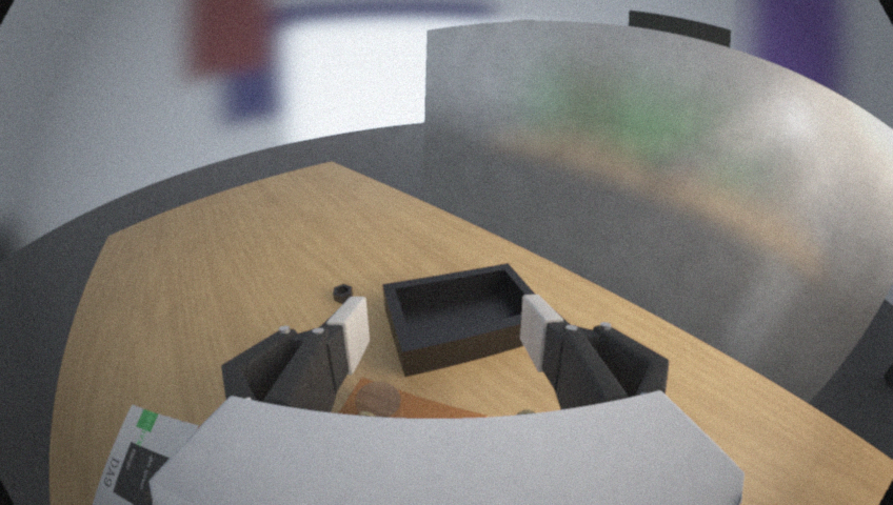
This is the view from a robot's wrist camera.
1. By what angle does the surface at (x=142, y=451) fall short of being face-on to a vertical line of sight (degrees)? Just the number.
0
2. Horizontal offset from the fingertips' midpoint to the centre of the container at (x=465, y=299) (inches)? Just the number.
2.2
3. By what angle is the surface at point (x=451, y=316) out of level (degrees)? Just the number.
0
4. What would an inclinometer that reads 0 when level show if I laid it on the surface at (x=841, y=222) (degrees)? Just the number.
90
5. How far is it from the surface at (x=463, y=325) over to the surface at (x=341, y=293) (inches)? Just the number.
4.4
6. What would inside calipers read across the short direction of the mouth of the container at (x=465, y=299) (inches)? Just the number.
2.1
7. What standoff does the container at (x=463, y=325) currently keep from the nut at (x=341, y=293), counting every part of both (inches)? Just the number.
1.2
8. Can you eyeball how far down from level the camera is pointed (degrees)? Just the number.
31
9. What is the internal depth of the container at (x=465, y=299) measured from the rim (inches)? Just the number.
0.7
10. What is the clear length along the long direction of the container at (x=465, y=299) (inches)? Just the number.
3.6
